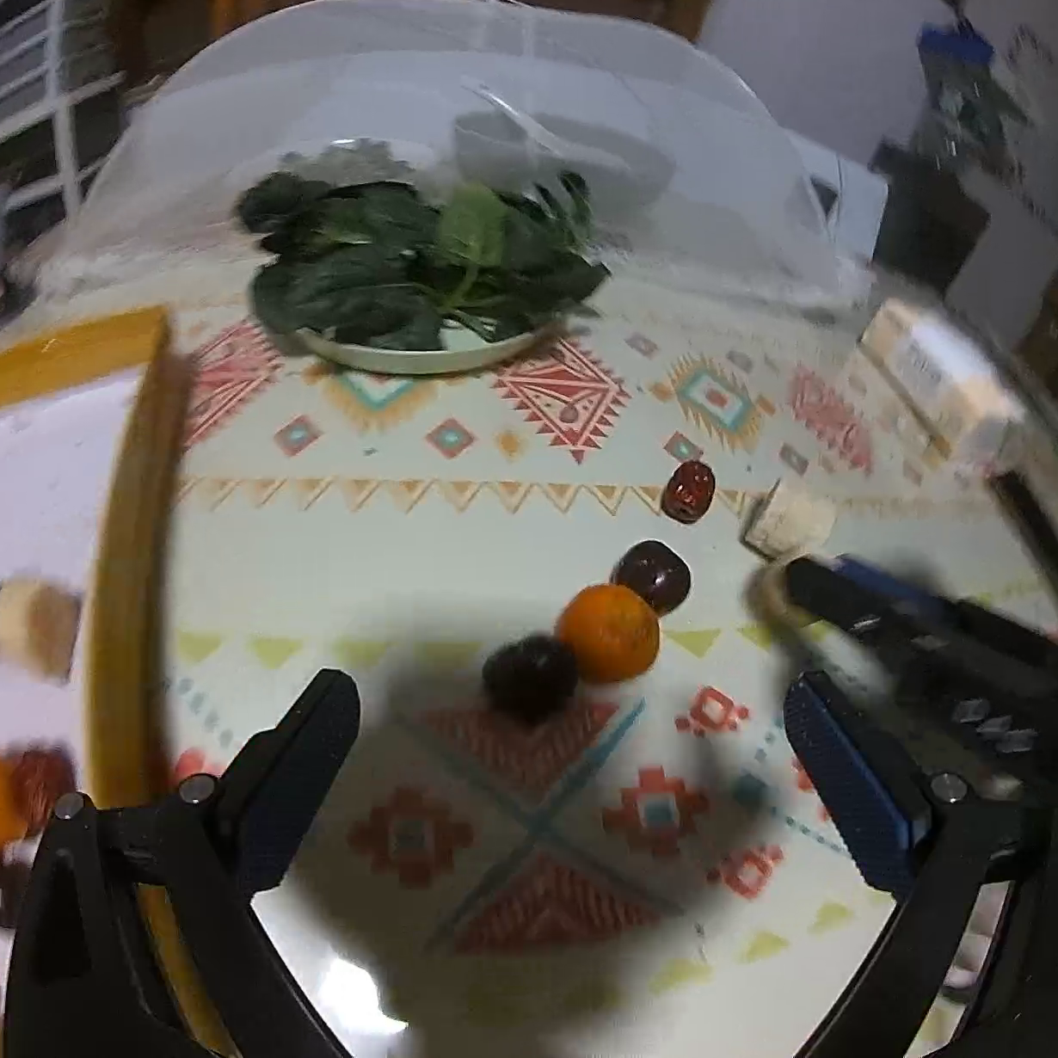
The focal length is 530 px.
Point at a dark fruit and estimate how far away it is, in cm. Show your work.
Pixel: (532, 675)
Endpoints: (491, 703), (573, 652)
Apparent size = √((573 − 491)² + (703 − 652)²) = 97 px
Real size ≈ 3.0 cm
Distance from the camera = focal length × real size ÷ apparent size = 530 × 3.0 ÷ 97 = 16.4 cm
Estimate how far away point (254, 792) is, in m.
0.064
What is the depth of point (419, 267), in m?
0.222
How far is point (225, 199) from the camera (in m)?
0.295
